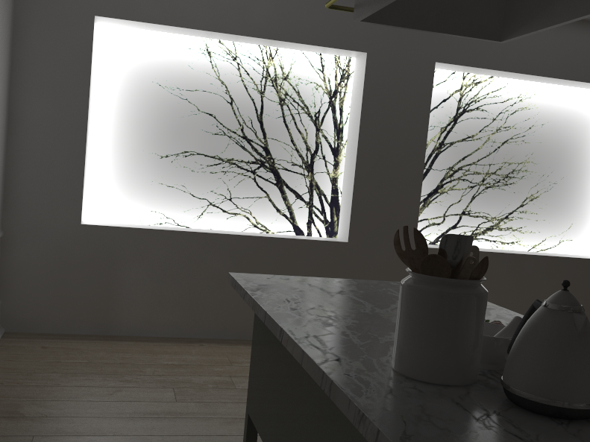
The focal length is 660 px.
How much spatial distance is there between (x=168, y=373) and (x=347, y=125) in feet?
7.46

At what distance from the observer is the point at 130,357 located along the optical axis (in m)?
3.68

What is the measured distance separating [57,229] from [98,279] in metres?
0.40

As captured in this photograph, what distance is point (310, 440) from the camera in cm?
166

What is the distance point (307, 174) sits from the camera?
4785mm

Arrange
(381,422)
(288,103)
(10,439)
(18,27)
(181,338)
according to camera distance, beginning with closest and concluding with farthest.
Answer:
(381,422), (10,439), (18,27), (181,338), (288,103)

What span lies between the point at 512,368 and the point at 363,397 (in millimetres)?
278

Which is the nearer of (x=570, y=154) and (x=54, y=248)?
(x=54, y=248)

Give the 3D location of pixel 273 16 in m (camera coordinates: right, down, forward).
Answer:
(-0.14, -1.30, 4.21)

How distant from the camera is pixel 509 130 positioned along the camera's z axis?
5163 millimetres

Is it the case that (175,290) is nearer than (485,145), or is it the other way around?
(175,290)

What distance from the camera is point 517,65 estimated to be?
4676 mm

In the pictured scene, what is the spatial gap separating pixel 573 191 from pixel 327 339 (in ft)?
14.4

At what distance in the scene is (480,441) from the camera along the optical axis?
1.02 metres

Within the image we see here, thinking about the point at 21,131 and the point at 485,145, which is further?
the point at 485,145

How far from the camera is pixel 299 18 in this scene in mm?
4252

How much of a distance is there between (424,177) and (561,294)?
3873 mm

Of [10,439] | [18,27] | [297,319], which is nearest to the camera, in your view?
[297,319]

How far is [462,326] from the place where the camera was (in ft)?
4.22

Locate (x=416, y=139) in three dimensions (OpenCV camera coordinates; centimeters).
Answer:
(82, -56, 453)

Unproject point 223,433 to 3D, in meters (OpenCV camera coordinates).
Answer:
(-0.30, 0.89, 2.75)

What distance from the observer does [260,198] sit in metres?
4.71

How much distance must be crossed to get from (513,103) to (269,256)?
7.57 feet
